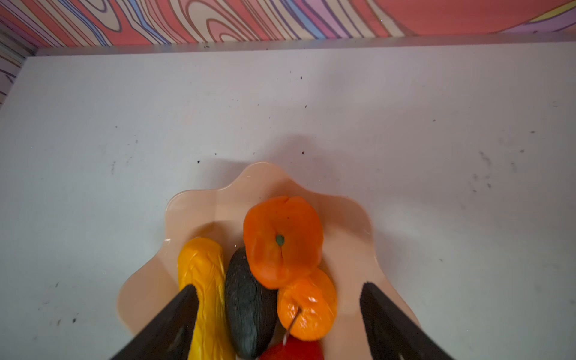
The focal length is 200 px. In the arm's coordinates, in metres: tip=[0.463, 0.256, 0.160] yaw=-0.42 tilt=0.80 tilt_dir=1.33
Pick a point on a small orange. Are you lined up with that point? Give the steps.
Small orange: pixel (310, 294)
Going straight down, the gripper lands at: (290, 276)
Gap right in the image ~ 0.015 m
Gap up in the image ~ -0.016 m
Image right, in the arm's axes = (cos(yaw), sin(yaw)) = (cos(-0.42), sin(-0.42)) = (0.913, -0.408)
Image up, in the arm's axes = (-sin(yaw), cos(yaw)) = (0.408, 0.913)
Move = gap right * image right + gap up * image up = 0.015 * (0.913, -0.408) + (-0.016) * (0.408, 0.913) = (0.007, -0.021) m
Target = tip + move = (0.463, 0.256) + (0.007, -0.021) = (0.470, 0.235) m
Length of the move = sqrt(0.007**2 + (-0.021)**2) = 0.022 m
Lined up (within 0.02 m)? 0.022 >= 0.02, so no
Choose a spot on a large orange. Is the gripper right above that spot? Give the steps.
Large orange: pixel (283, 225)
Going straight down, the gripper lands at: (290, 276)
Gap right in the image ~ -0.003 m
Gap up in the image ~ 0.035 m
Image right, in the arm's axes = (cos(yaw), sin(yaw)) = (cos(-0.42), sin(-0.42)) = (0.913, -0.408)
Image up, in the arm's axes = (-sin(yaw), cos(yaw)) = (0.408, 0.913)
Move = gap right * image right + gap up * image up = -0.003 * (0.913, -0.408) + 0.035 * (0.408, 0.913) = (0.012, 0.033) m
Target = tip + move = (0.463, 0.256) + (0.012, 0.033) = (0.475, 0.289) m
Length of the move = sqrt(0.012**2 + 0.033**2) = 0.035 m
Lined up (within 0.02 m)? 0.035 >= 0.02, so no
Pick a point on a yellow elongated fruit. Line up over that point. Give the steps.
Yellow elongated fruit: pixel (201, 265)
Going straight down, the gripper lands at: (290, 276)
Gap right in the image ~ -0.084 m
Gap up in the image ~ 0.005 m
Image right, in the arm's axes = (cos(yaw), sin(yaw)) = (cos(-0.42), sin(-0.42)) = (0.913, -0.408)
Image up, in the arm's axes = (-sin(yaw), cos(yaw)) = (0.408, 0.913)
Move = gap right * image right + gap up * image up = -0.084 * (0.913, -0.408) + 0.005 * (0.408, 0.913) = (-0.075, 0.039) m
Target = tip + move = (0.463, 0.256) + (-0.075, 0.039) = (0.388, 0.295) m
Length of the move = sqrt((-0.075)**2 + 0.039**2) = 0.085 m
Lined up to begin with (within 0.02 m)? 0.085 >= 0.02, so no
